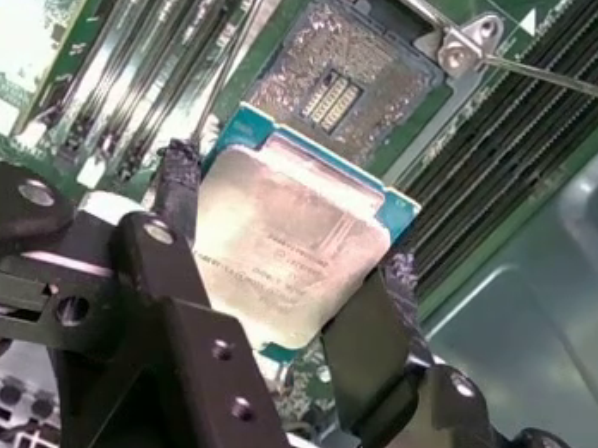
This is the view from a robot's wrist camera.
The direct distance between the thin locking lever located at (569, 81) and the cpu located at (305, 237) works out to 0.140 meters.
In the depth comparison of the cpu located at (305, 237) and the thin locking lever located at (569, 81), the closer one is the cpu.
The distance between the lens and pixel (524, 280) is 0.256 meters.
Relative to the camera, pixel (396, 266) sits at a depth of 0.154 meters.
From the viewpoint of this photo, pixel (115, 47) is 0.223 meters away.
